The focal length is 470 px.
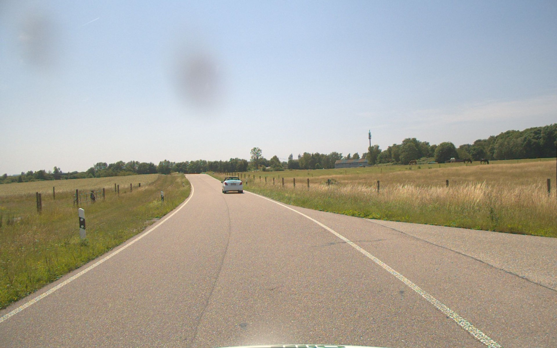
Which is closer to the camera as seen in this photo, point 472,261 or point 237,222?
point 472,261

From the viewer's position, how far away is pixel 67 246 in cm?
1098

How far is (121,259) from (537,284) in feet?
25.6

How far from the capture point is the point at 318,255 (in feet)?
29.4

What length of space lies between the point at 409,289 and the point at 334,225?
8210 millimetres

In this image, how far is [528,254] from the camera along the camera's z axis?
8882 millimetres

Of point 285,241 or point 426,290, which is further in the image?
point 285,241

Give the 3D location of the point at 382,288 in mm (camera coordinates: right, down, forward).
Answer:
(1337, 1501, 6302)

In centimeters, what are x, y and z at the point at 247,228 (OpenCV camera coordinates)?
(-104, 161, 1368)

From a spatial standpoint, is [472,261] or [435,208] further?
[435,208]

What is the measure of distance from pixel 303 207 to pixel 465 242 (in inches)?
502

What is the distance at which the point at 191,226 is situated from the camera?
15.9 metres

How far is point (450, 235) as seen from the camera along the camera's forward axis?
11.7 meters

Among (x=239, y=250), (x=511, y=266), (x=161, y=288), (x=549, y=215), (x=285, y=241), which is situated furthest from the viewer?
(x=549, y=215)

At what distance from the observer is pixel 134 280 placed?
762 centimetres

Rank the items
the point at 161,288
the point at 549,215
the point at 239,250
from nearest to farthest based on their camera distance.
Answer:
1. the point at 161,288
2. the point at 239,250
3. the point at 549,215

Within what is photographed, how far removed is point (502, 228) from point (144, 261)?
8.99 metres

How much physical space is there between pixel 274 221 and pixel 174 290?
939 centimetres

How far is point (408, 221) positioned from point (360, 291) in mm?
9703

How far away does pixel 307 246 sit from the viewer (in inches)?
399

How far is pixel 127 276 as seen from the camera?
7979 millimetres

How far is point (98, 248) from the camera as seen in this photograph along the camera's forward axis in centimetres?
1106

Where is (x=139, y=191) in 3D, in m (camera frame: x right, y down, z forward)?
(-16.33, 2.18, 53.17)
